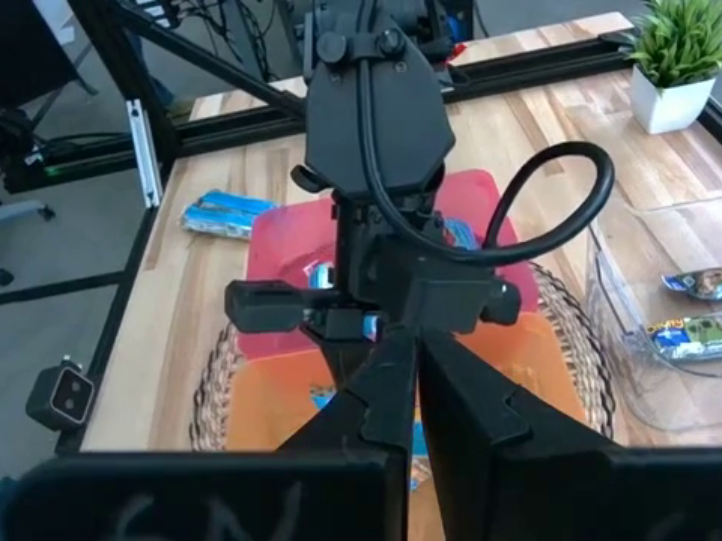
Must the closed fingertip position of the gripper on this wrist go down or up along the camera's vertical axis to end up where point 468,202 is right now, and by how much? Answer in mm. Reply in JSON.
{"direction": "up", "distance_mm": 91}

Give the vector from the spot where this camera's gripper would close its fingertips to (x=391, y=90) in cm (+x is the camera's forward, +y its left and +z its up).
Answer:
(9.2, 0.1, 9.2)

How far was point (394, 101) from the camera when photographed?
201 mm

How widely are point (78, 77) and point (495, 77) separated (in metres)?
3.387

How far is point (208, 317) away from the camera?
541mm

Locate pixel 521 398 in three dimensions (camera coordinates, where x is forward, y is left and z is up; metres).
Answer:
(0.071, -0.024, -0.019)

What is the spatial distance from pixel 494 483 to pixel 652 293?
46.6 cm

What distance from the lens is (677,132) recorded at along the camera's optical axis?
0.588 m

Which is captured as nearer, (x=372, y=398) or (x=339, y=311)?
(x=372, y=398)

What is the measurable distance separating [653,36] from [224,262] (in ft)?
1.799

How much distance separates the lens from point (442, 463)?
84 millimetres

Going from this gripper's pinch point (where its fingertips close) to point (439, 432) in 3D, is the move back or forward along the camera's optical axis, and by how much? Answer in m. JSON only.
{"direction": "back", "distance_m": 0.023}

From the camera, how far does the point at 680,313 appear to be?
431 mm

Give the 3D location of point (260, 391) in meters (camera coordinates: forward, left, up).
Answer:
(0.411, 0.083, -0.101)

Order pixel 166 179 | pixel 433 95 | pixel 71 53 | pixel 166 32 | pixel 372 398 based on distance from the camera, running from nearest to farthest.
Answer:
pixel 372 398, pixel 433 95, pixel 166 32, pixel 166 179, pixel 71 53

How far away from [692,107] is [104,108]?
3.069 meters

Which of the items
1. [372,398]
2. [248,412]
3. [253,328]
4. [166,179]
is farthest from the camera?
[166,179]

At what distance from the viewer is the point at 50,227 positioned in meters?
2.197

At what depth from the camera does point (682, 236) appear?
1.592 feet

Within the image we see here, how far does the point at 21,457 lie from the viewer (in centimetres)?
143.0

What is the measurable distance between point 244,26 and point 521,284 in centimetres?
167.8

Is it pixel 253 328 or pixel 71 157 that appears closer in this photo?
pixel 253 328

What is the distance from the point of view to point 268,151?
29.04 inches

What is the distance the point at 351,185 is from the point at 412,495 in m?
0.266

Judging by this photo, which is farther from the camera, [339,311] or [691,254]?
[691,254]

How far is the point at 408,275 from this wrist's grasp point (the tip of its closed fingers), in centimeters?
12.4

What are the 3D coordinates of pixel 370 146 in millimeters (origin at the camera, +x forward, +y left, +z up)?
(200, -4, 51)
